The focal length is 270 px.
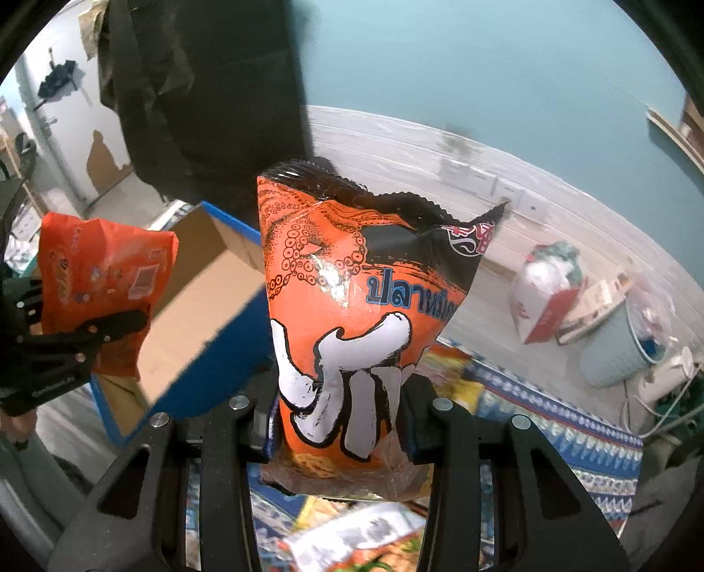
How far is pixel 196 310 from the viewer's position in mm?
391

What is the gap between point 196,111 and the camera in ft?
1.761

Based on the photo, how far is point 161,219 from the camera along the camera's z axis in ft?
1.828

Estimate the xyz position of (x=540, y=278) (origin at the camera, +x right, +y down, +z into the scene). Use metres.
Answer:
(0.479, -0.015, 0.526)

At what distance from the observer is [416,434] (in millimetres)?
66

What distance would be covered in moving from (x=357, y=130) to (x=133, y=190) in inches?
72.49

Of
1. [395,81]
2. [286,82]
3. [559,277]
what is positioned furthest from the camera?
[286,82]

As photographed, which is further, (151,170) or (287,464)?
(151,170)

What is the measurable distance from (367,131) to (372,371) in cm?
88.8

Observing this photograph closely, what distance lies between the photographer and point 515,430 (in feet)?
0.190

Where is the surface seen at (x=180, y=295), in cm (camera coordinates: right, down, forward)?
(-27.9, 1.8, 41.4)

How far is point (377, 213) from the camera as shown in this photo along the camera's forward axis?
0.090m

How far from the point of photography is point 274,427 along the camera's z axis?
0.070 m

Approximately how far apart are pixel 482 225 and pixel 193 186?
82.9cm

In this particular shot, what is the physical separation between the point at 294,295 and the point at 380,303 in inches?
0.98

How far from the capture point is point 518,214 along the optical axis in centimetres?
64.7

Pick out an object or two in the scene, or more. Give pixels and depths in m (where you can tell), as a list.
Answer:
- orange squid-print bag (365, 317): 0.073 m
- pale blue bin (616, 348)

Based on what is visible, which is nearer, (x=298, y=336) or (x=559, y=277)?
(x=298, y=336)
